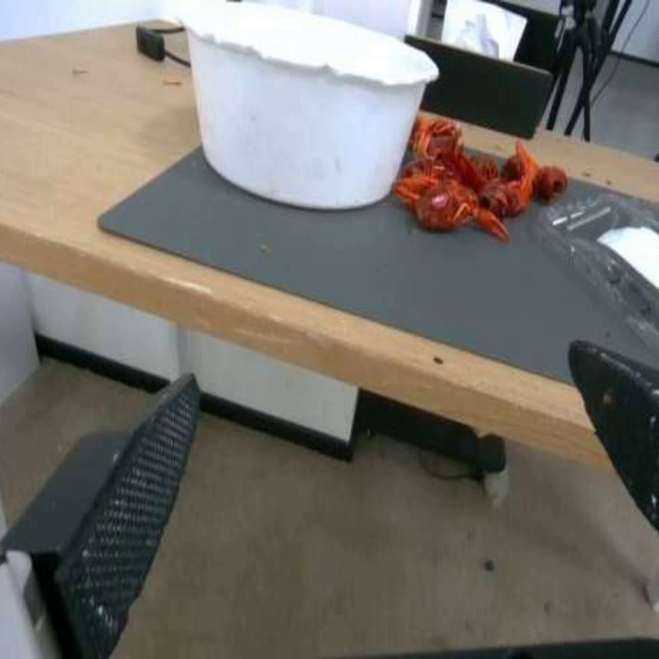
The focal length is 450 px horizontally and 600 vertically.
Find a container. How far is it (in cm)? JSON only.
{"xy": [308, 99], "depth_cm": 31.4}
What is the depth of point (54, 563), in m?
0.069
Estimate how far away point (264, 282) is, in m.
0.280
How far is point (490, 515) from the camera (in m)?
1.216
